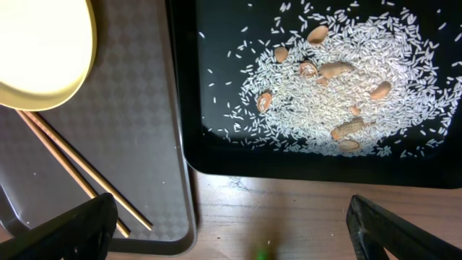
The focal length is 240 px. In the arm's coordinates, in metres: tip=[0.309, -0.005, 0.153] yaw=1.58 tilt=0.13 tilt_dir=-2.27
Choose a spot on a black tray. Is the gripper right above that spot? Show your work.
Black tray: pixel (217, 18)
Where the gripper would land: (244, 109)
Offset right in the image: about -0.027 m
Offset up in the image: about 0.087 m
Image right, in the arm's axes = (cos(yaw), sin(yaw)) = (cos(1.58), sin(1.58)) = (-0.009, 1.000)
Image up, in the arm's axes = (-sin(yaw), cos(yaw)) = (-1.000, -0.009)
Move = offset right * image right + offset up * image up = -0.027 * (-0.009, 1.000) + 0.087 * (-1.000, -0.009) = (-0.087, -0.028) m
Target = tip + move = (0.309, -0.005) + (-0.087, -0.028) = (0.222, -0.033) m
Distance to move = sqrt((-0.087)^2 + (-0.028)^2) = 0.091 m
Lined up (within 0.02 m)? 0.091 >= 0.02, so no
